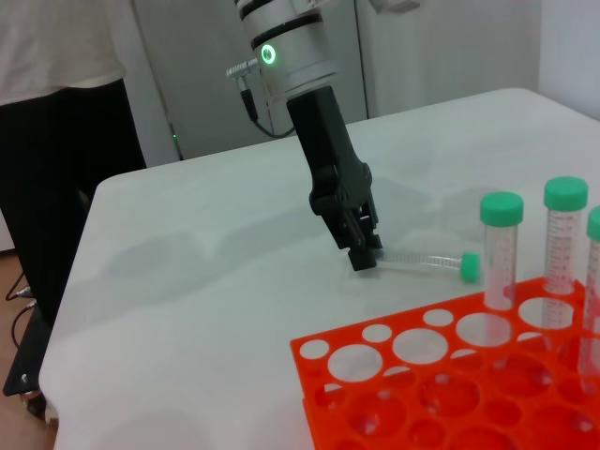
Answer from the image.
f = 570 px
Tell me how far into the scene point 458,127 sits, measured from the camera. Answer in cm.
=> 75.4 cm, roughly.
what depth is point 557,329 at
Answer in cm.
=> About 31.1 cm from the camera.
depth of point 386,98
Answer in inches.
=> Point 386,98 sits about 69.8 in away.
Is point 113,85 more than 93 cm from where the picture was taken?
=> yes
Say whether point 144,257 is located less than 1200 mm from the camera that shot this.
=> yes
